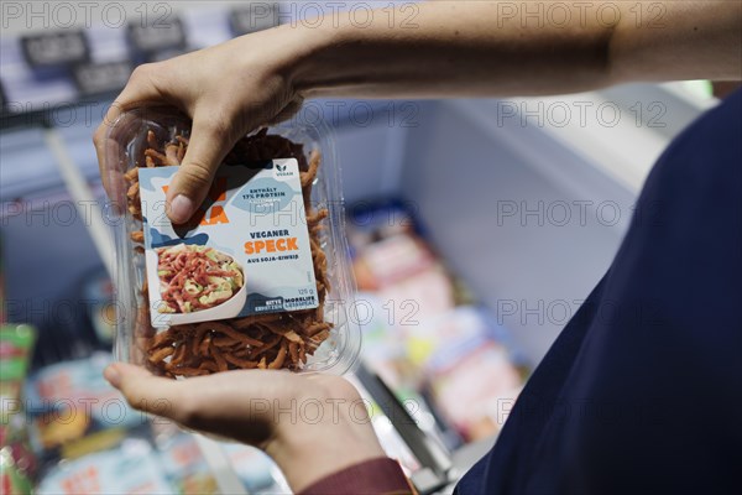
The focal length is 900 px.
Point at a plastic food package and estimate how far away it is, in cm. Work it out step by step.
Position in the image: (230, 254)
Opposite edges: (121, 115), (334, 373)
Apparent size = √((334 - 121)² + (373 - 115)²) = 335 px
Real size ≈ 19.7 cm
Depth = focal length × real size / apparent size = 900 × 19.7 / 335 = 52.9 cm
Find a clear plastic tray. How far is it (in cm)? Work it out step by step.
Position in the image: (203, 340)
Opposite edges: (114, 123), (332, 373)
Apparent size = √((332 - 114)² + (373 - 123)²) = 332 px
Real size ≈ 20.3 cm
Depth = focal length × real size / apparent size = 900 × 20.3 / 332 = 55.0 cm
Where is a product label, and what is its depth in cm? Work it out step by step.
Position in the image: (229, 246)
Opposite edges: (146, 272), (306, 220)
Apparent size = √((306 - 146)² + (272 - 220)²) = 168 px
Real size ≈ 9.7 cm
Depth = focal length × real size / apparent size = 900 × 9.7 / 168 = 52.0 cm
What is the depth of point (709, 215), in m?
0.39
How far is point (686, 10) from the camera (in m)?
0.51
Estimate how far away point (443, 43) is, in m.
0.56
